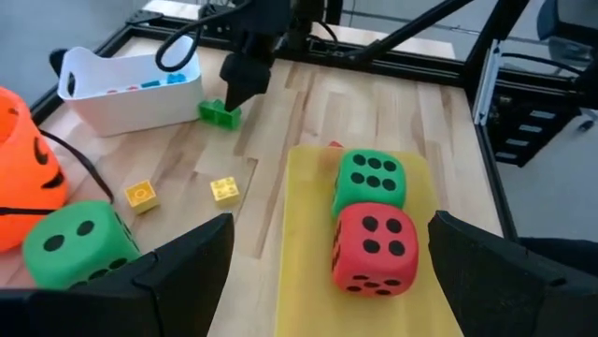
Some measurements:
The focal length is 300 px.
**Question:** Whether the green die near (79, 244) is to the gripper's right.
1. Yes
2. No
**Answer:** 2

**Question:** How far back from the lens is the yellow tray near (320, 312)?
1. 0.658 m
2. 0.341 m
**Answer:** 2

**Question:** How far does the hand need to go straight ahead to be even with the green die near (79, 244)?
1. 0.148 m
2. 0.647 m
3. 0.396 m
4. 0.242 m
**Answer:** 1

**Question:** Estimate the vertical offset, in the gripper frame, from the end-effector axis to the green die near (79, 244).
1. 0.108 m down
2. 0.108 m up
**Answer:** 1

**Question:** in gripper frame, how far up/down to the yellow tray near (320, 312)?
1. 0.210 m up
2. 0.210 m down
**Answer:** 2

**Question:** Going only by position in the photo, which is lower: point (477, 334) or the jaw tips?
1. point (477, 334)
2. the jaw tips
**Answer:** 1

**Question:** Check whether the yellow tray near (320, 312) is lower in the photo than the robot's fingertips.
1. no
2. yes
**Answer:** 2

